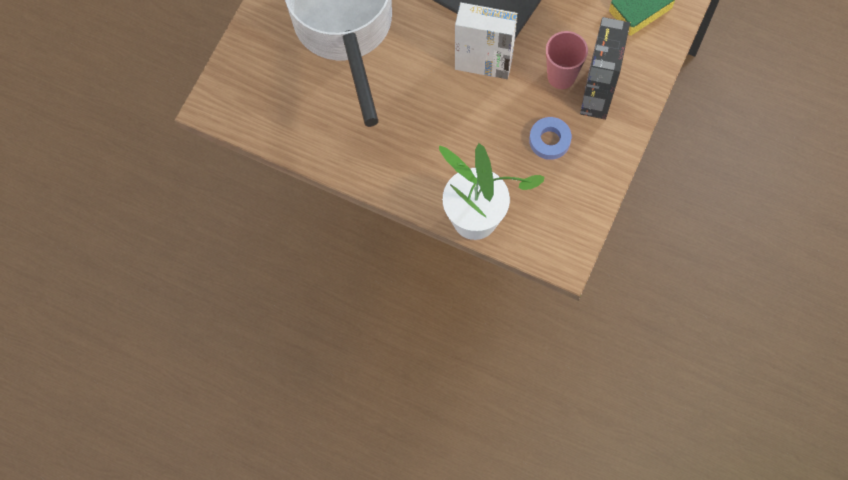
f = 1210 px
- closest to lens, the point at (819, 394) or the box at (484, 40): The box at (484, 40)
- range to the cup at (565, 55): 1.94 m
- farthest of the point at (1, 423) and the point at (289, 8): The point at (1, 423)
- depth reading for the point at (469, 66): 1.95 m
- camera depth of the point at (541, 157): 1.92 m
